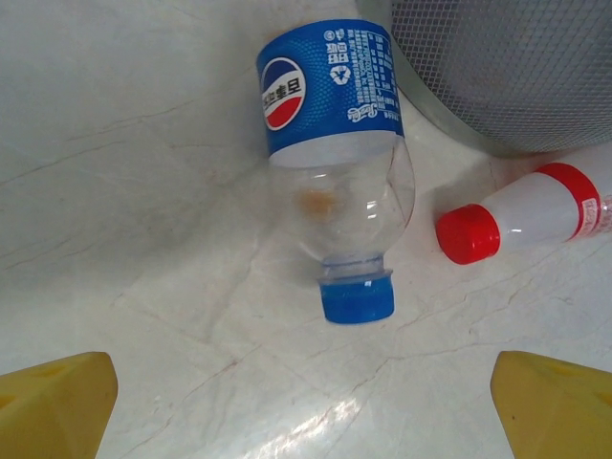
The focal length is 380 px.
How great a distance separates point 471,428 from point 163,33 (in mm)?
263

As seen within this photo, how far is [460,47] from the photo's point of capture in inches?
6.68

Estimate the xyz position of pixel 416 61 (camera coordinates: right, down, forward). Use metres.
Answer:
(0.060, -0.087, 0.192)

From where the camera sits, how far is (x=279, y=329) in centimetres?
17.9

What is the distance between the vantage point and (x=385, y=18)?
18.9cm

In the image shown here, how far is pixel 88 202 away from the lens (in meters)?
0.15

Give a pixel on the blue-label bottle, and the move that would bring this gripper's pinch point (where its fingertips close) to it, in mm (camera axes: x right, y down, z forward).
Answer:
(335, 124), offset (11, -72, 39)

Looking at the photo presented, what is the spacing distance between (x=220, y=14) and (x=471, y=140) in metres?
0.15

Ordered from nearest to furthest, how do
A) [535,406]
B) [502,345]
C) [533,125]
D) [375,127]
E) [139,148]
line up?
[535,406], [375,127], [139,148], [533,125], [502,345]

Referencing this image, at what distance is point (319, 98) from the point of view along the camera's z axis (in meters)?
0.13

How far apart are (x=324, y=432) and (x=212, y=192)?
12.8 cm

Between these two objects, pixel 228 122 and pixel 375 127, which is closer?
pixel 375 127

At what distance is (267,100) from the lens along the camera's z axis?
147 millimetres

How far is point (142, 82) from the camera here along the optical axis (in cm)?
16.4

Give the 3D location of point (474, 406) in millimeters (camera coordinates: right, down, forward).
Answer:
(101, 102, 216)

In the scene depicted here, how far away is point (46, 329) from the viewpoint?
0.479ft

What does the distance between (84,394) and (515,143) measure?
228 millimetres
